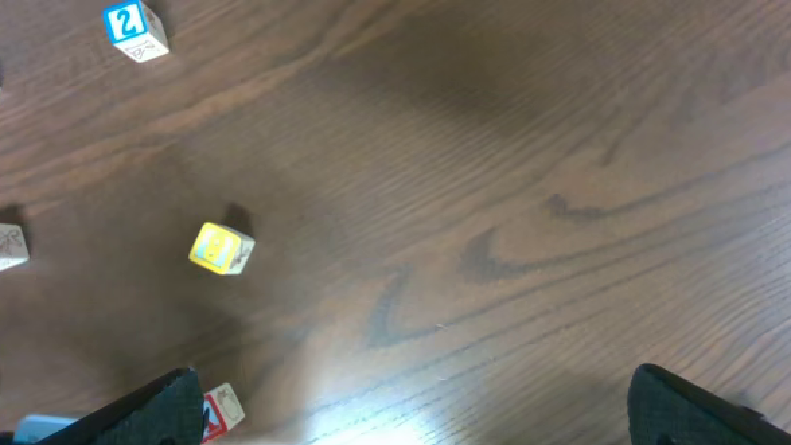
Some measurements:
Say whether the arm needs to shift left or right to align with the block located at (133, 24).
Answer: Going by the photo, left.
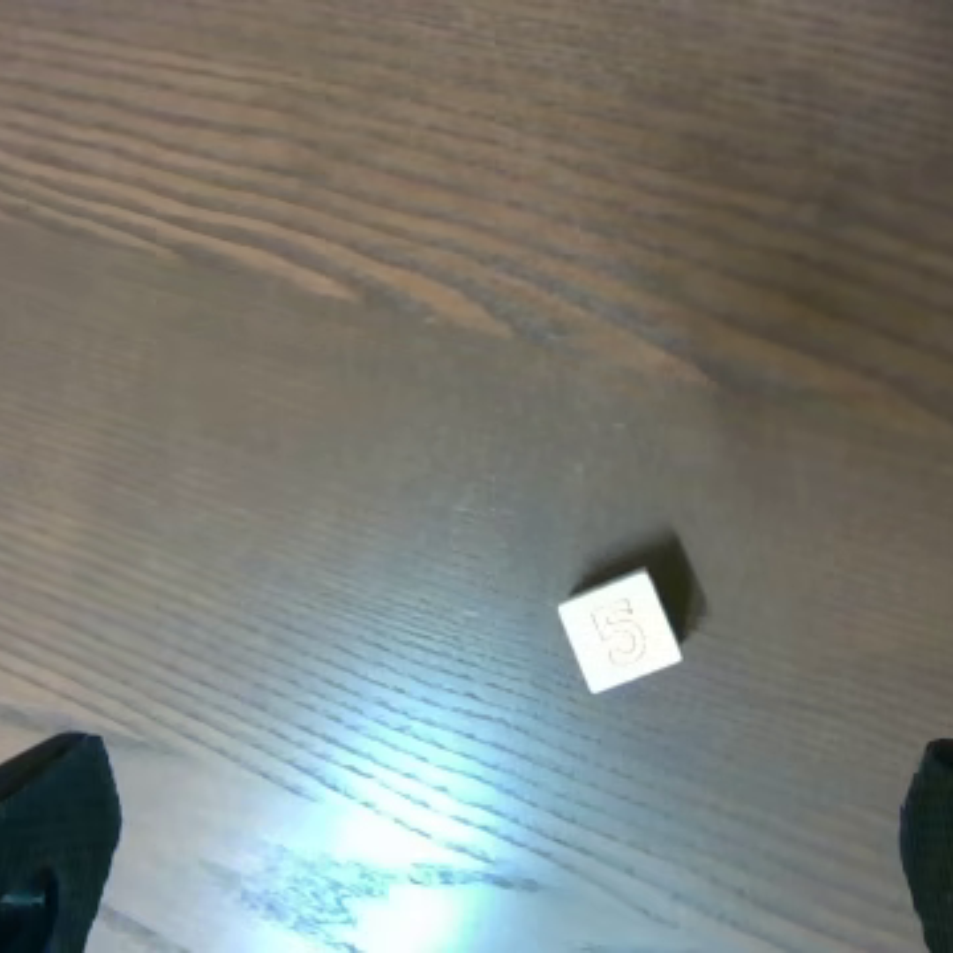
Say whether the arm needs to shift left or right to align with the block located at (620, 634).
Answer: Going by the photo, right.
